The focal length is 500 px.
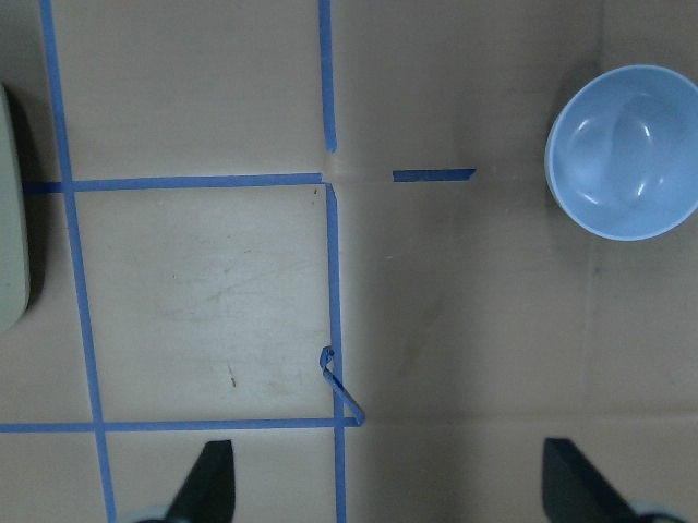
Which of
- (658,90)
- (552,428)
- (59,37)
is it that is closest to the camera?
(658,90)

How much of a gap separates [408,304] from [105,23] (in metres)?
0.365

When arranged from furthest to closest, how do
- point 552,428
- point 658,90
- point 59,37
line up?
1. point 552,428
2. point 59,37
3. point 658,90

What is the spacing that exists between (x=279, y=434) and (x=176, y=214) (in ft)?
0.778

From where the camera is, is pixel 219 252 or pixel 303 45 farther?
pixel 219 252

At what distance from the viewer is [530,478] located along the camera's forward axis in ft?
1.668

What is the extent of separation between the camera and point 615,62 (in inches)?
17.17

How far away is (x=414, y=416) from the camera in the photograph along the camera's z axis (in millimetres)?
497

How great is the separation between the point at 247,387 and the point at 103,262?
180 mm

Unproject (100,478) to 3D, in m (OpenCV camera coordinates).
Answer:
(-0.259, 0.224, 0.515)

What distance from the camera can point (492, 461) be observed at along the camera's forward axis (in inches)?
19.89

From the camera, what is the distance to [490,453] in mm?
504

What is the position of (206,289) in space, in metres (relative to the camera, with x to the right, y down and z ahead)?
(-0.138, 0.027, 0.475)

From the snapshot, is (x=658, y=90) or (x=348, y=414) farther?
(x=348, y=414)

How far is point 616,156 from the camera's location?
1.451ft

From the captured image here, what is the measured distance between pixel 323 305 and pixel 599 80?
297 mm

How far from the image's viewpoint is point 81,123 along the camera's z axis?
1.473ft

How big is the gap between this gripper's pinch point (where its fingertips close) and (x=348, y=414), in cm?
35.0

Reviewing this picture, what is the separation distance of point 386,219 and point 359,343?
0.122 metres

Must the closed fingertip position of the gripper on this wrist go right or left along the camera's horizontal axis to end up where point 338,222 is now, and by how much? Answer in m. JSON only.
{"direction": "left", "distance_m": 0.026}

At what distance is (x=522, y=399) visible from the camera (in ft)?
1.615

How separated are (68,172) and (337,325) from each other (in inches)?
11.14

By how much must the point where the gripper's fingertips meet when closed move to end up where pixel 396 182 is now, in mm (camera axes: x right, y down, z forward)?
(27, -129, 295)

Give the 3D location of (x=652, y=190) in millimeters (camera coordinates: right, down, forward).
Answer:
(260, -62, 438)

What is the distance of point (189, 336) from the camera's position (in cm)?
48.4

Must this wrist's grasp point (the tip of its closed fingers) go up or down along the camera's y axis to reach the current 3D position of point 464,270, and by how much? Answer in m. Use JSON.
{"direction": "up", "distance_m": 0.049}
